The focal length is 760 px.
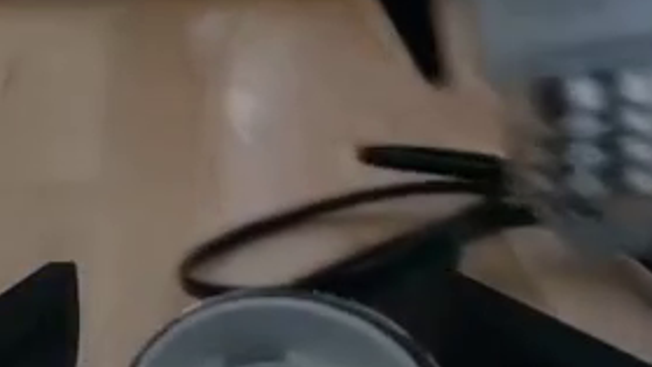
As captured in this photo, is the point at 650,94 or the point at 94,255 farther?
the point at 94,255

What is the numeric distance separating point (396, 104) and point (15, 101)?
158 mm

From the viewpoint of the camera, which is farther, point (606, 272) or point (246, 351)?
point (606, 272)

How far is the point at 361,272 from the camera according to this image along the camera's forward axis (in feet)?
0.740

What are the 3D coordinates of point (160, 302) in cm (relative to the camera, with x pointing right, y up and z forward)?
(-4.7, -3.4, 21.1)

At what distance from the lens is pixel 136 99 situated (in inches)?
12.08

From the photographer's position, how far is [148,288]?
215 mm

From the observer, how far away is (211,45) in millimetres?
357

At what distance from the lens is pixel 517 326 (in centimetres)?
8.8

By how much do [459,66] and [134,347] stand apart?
0.705ft

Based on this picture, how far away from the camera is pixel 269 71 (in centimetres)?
33.9

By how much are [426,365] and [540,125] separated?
37mm

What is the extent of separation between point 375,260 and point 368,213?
0.093ft

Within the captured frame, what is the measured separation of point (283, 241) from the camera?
0.239 m

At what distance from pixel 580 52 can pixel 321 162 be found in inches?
6.92

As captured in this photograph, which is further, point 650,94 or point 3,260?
point 3,260

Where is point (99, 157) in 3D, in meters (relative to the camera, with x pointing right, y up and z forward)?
(-0.083, 0.009, 0.269)

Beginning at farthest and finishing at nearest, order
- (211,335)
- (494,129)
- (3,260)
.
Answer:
(494,129) > (3,260) > (211,335)

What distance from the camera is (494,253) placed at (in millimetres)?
245

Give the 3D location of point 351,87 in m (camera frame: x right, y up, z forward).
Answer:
(0.010, 0.041, 0.331)

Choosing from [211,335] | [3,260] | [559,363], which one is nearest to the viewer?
[559,363]

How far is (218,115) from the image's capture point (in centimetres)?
30.1
